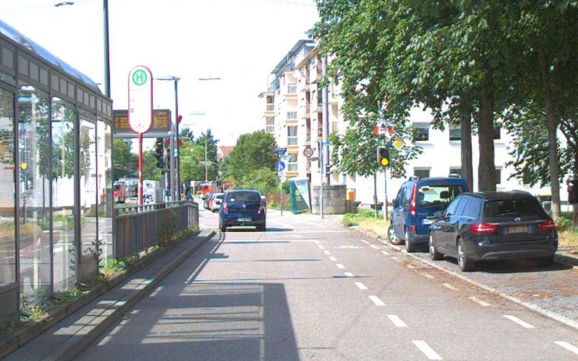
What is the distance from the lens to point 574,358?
8.27 meters

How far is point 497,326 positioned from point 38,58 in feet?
19.1

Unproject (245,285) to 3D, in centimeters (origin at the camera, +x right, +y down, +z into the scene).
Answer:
(-72, 165, 1473)

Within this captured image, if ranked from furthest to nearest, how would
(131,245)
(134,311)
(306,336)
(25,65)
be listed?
(131,245) > (134,311) > (306,336) > (25,65)

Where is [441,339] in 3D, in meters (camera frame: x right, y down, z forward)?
(1.61, 1.60, 9.41)

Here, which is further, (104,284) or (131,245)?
(131,245)

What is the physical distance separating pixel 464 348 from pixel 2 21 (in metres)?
5.65

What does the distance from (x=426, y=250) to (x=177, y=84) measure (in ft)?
30.7

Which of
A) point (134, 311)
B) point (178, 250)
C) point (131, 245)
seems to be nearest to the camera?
point (134, 311)

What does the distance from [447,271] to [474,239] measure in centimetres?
128

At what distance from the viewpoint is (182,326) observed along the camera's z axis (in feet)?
33.3

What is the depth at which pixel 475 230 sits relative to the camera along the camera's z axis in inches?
652

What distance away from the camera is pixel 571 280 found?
14745 mm

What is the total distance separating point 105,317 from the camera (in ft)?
33.3

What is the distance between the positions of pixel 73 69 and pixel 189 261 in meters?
7.61

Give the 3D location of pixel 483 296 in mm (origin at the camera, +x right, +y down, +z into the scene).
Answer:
(2909, 1650, 13298)

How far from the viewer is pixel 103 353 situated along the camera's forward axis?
8406 mm

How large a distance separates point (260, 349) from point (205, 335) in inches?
40.2

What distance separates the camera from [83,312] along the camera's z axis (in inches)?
405

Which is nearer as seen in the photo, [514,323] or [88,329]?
[88,329]

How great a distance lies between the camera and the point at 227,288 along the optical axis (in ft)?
46.6

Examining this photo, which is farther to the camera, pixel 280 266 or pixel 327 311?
pixel 280 266

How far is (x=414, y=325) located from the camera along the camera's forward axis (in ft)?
34.0
